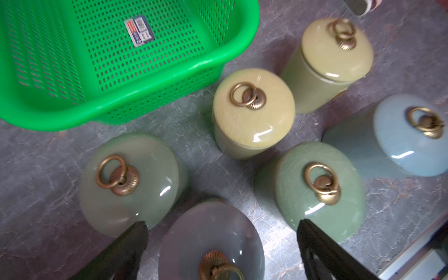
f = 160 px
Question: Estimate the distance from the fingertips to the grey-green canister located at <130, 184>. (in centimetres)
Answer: 7.5

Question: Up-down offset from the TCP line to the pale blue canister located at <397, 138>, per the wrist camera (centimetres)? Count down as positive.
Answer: -2.3

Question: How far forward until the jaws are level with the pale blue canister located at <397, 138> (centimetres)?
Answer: 6.8

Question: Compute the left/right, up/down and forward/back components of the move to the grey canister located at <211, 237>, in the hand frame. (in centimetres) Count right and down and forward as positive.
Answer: (-0.7, 1.1, 0.1)

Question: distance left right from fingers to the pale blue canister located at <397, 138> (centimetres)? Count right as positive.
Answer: 16.4

